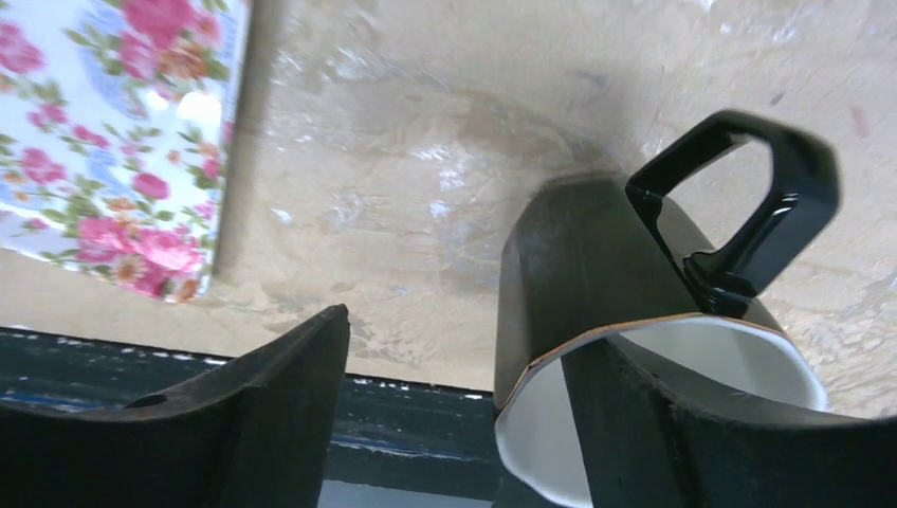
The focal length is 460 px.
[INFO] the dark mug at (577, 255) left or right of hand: Right
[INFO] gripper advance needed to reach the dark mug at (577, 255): 0.014m
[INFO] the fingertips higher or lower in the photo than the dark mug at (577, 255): Lower
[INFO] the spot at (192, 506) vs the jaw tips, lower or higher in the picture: Lower
